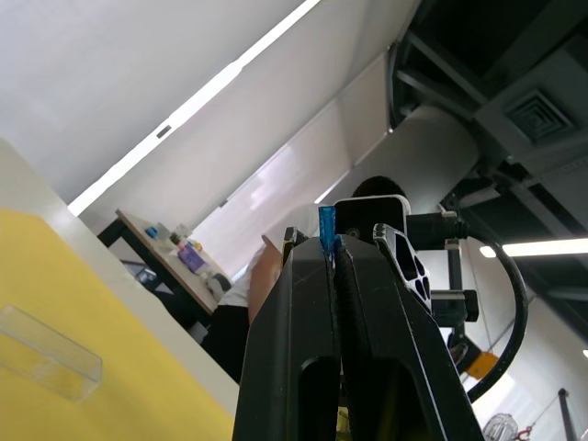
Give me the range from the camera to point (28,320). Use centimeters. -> Point (28,320) sits about 30.8 cm away.
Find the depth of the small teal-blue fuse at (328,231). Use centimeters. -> It's roughly 9.4 cm from the lens.
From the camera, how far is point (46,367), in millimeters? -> About 281 mm.
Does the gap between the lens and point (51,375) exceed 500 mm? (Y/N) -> N
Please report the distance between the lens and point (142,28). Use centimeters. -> 94.1 cm or so.
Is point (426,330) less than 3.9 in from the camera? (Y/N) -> Y
